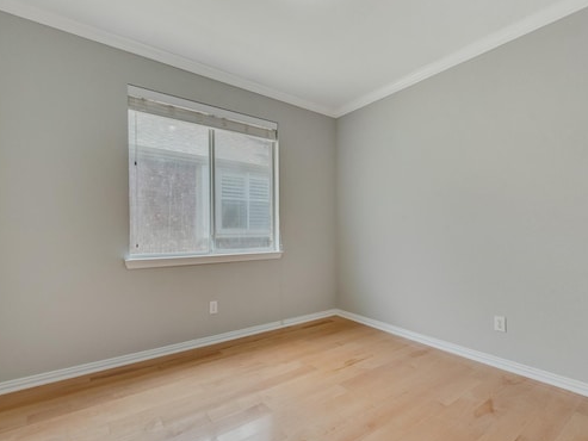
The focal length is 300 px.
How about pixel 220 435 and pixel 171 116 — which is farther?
pixel 171 116

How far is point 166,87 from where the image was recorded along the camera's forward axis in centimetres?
266

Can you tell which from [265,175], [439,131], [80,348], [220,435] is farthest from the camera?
[265,175]

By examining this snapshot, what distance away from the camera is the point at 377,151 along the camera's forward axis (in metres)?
3.25

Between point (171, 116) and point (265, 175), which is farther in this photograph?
point (265, 175)

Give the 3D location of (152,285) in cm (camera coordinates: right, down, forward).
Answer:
(-115, 54, 252)

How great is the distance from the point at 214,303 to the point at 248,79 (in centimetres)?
216

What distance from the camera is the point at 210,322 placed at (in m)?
2.79

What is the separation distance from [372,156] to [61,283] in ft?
9.68

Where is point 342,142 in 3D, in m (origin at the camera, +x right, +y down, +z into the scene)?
(0.60, -0.93, 3.69)

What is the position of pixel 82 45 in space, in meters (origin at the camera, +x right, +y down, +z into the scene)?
(-1.52, -1.26, 2.33)

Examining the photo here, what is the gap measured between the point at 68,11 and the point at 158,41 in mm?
546

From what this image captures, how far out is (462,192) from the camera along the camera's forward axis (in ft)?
8.19

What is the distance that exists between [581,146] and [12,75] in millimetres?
3689

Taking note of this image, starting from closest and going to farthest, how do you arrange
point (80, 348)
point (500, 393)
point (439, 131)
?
point (500, 393), point (80, 348), point (439, 131)

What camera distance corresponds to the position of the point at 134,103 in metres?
2.53

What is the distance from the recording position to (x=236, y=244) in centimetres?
305

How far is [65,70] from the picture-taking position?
226 cm

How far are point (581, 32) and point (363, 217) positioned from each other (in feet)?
7.10

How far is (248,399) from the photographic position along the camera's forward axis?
6.12 ft

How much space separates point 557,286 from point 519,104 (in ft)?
4.31

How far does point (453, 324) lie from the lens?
2507 millimetres

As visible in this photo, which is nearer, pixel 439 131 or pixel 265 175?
pixel 439 131
